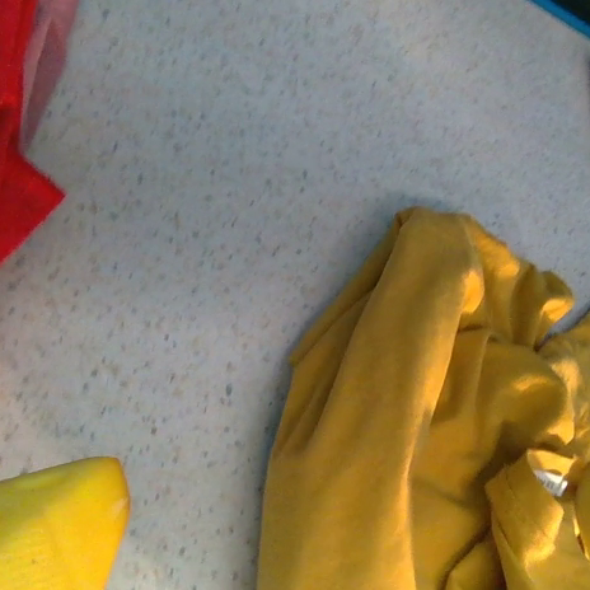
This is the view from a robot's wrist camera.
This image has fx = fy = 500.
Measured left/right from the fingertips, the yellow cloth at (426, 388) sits 1.4in right.
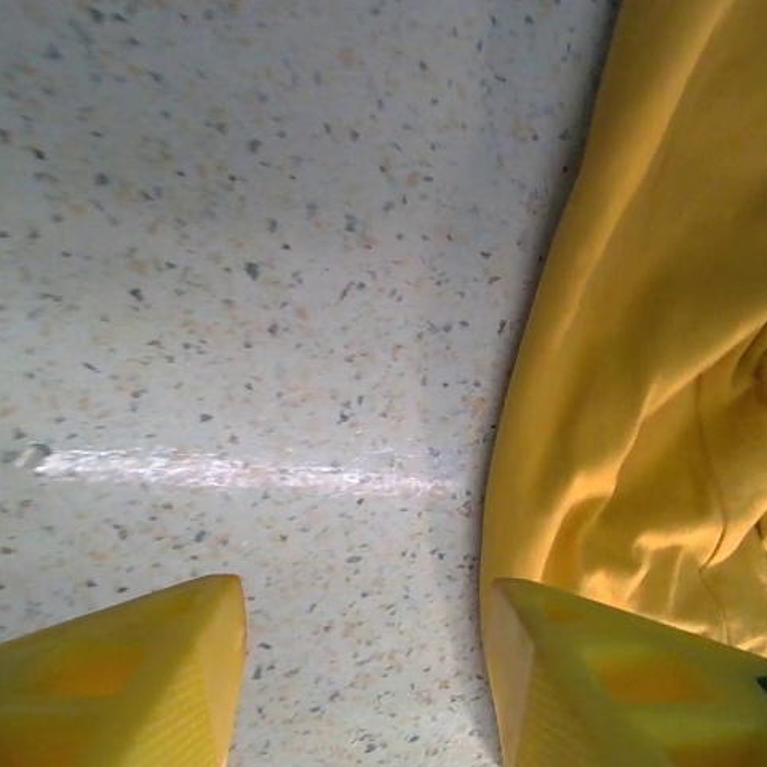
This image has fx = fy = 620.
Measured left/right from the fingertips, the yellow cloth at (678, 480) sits 4.2in right.
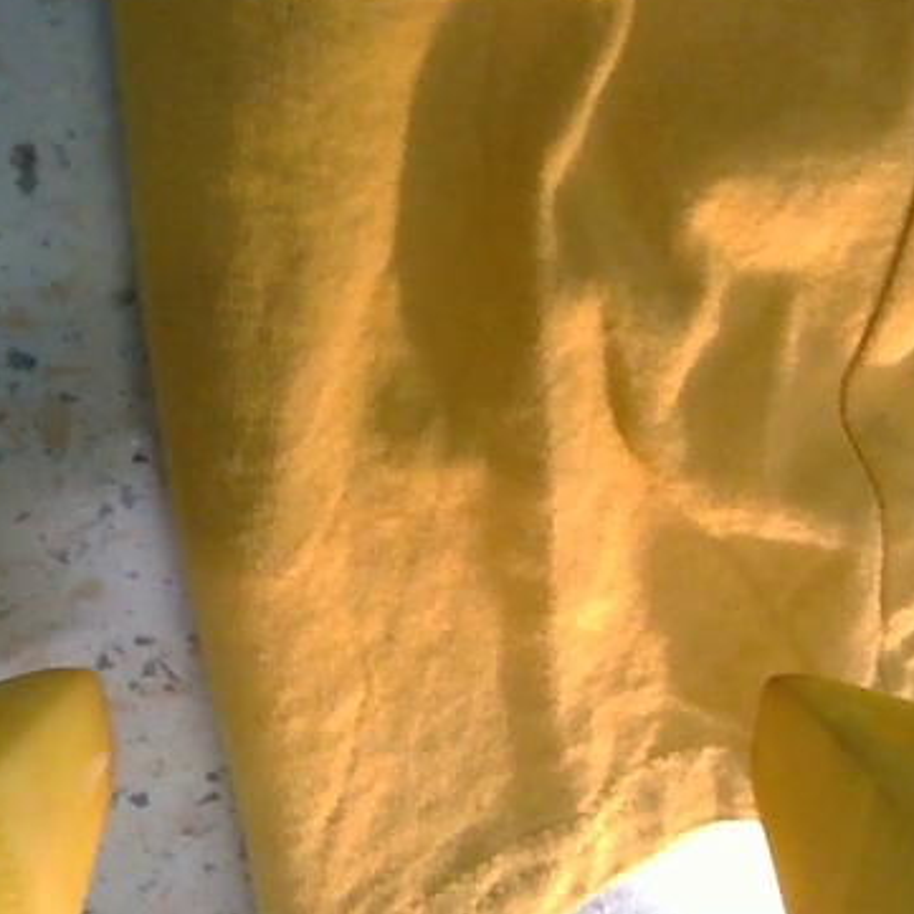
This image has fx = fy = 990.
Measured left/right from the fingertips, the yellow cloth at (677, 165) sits 1.0in right.
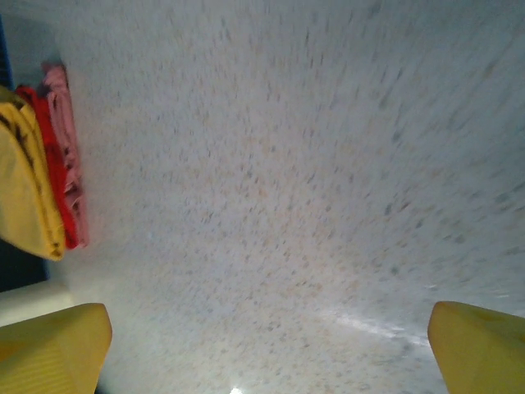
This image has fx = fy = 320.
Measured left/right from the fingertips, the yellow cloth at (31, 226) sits 11.9in left.
